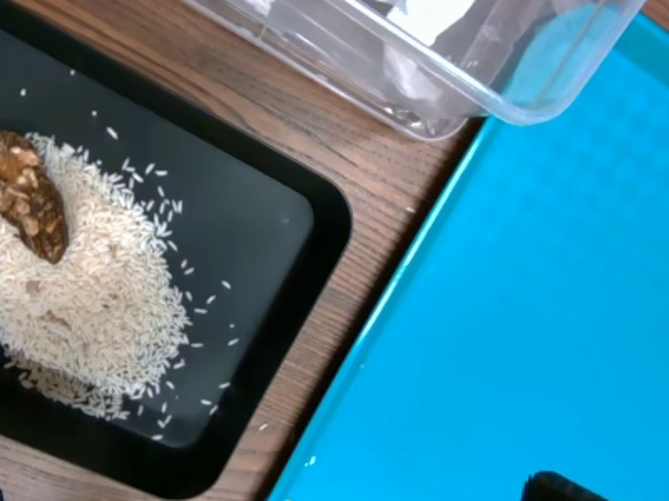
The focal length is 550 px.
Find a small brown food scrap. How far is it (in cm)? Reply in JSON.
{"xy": [17, 187], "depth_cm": 25.7}
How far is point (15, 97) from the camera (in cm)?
26.8
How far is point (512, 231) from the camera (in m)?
0.319
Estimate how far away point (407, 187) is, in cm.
30.6
